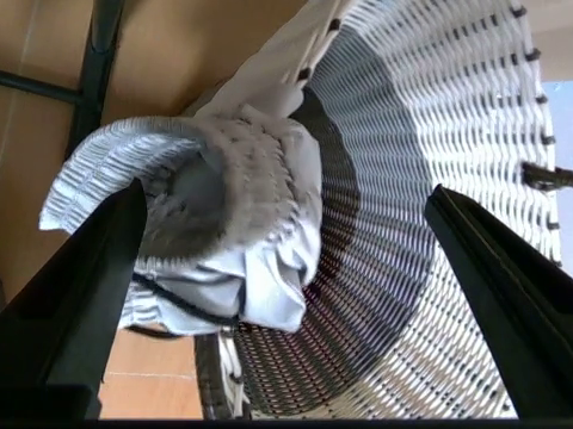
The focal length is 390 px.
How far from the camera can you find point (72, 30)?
50.2 centimetres

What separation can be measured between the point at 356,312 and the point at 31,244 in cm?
50.3

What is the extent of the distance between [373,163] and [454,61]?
21.1 cm

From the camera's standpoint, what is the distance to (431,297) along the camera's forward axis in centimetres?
50.4

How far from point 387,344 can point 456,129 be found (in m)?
0.293

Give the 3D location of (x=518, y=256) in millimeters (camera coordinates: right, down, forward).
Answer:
(71, 13, 123)

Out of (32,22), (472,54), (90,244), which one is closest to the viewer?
(90,244)

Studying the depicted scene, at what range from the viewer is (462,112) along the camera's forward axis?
0.389 m

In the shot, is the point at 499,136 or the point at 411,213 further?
the point at 411,213

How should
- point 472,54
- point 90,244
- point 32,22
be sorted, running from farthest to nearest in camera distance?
point 32,22
point 472,54
point 90,244

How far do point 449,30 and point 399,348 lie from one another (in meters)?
0.377

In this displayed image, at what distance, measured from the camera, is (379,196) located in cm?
57.7

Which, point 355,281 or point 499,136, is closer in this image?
point 499,136

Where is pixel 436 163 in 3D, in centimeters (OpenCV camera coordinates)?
(17.0, -5.7, 45.2)

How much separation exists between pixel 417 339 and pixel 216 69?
0.478 meters

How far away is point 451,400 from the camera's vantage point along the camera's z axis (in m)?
0.441

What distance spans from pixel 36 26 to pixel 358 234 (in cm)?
54.4

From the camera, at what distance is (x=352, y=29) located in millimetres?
406

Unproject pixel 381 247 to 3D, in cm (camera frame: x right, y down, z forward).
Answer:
(14.0, 4.9, 58.4)

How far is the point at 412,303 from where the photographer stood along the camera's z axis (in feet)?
1.719

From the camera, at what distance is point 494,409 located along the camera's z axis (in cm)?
40.6

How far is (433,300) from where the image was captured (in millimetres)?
501
